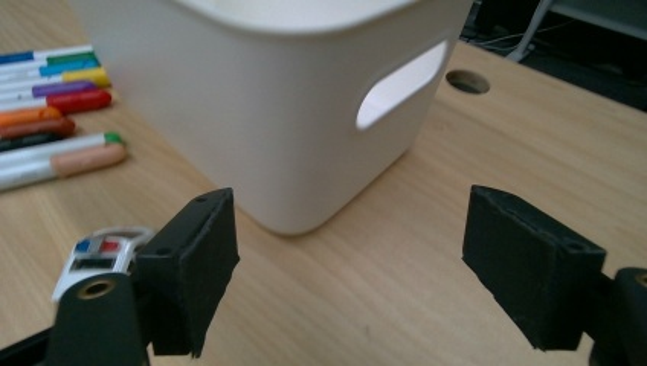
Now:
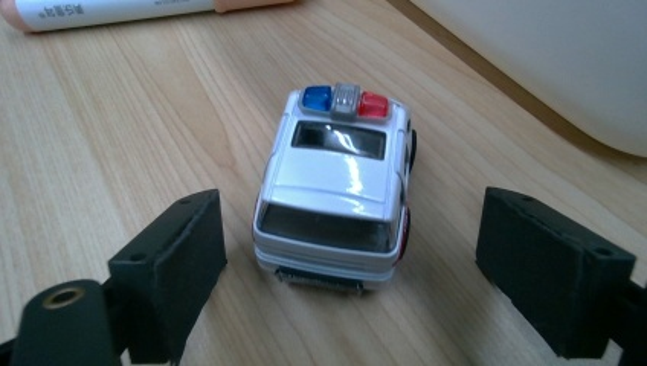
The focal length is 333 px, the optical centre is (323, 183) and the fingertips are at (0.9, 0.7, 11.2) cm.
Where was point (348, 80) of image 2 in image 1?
[146, 213]
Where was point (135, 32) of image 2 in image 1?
out of view
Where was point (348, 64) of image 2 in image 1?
[147, 202]
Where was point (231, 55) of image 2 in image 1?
[69, 206]
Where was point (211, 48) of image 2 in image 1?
[55, 202]
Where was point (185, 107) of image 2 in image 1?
[35, 246]
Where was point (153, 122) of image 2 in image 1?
[10, 260]
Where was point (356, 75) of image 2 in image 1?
[151, 209]
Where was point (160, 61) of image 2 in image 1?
[18, 217]
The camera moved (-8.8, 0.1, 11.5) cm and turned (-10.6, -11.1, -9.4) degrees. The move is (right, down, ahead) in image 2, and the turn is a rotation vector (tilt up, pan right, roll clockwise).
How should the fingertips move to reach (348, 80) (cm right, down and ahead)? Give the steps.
Same point in image 1: (146, 213)
Lens distortion: small
Corrected for the turn = (146, 213) rotated by (10.6, 11.1, 9.4) degrees = (223, 129)
Disparity in x = 223 - 348 = -125 px
Pixels from centre = 223 - 323 = -100 px
Depth = (focal length · move right - pixels from centre · move ahead) / disparity = (333 · (-8.8) - (-100) · 11.5) / (-125) = (-2930.4 - (-1150)) / (-125) = -1780.4 / (-125) = 14.2 cm
Right of the camera = (x - centre x) · depth / focal length = (348 - 323) · 14.2 / 333 = 1.1 cm
Down from the camera = (y - centre y) · depth / focal length = (80 - 183) · 14.2 / 333 = -4.4 cm
Offset = (right, down, depth) - fingertips = (1.1, -4.4, 14.2) - (0.9, 0.7, 11.2) = (0.2, -5.1, 3.0) cm
Would the fingertips close on that exact spot? no
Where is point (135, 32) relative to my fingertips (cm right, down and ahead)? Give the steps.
Same point in image 1: out of view, so can't triangulate
Depth by eye ≈ 15.3 cm
Right of the camera = (x - centre x) · depth / focal length = (135 - 323) · 15.3 / 333 = -8.6 cm
Down from the camera = (y - centre y) · depth / focal length = (32 - 183) · 15.3 / 333 = -6.9 cm
Offset = (right, down, depth) - fingertips = (-8.6, -6.9, 15.3) - (0.9, 0.7, 11.2) = (-9.5, -7.6, 4.1) cm
Would the fingertips close on that exact spot? no
